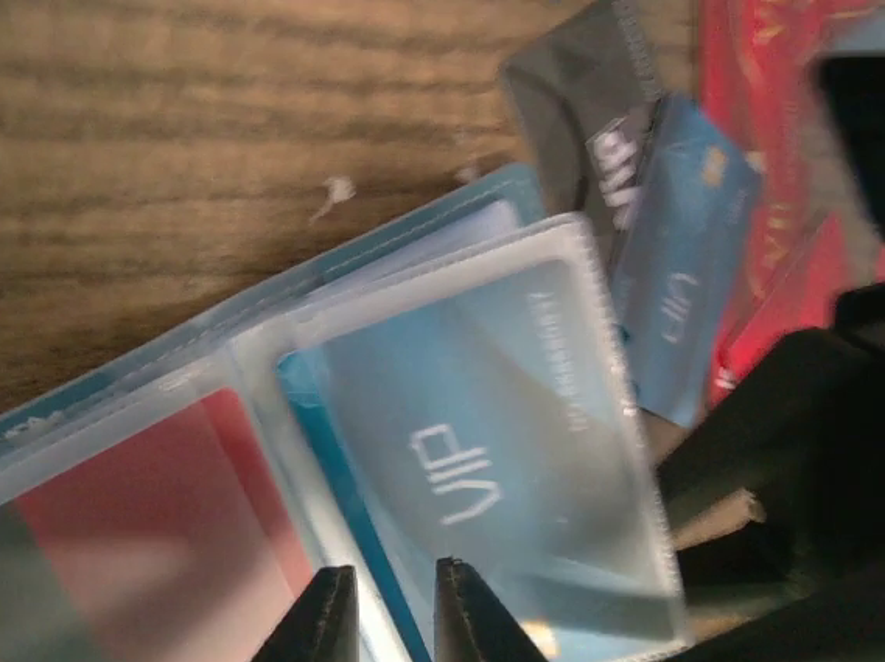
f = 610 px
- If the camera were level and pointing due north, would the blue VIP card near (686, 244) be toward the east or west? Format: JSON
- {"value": "east"}
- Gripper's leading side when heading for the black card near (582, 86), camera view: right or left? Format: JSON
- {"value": "right"}
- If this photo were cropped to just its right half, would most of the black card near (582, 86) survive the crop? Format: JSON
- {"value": "yes"}
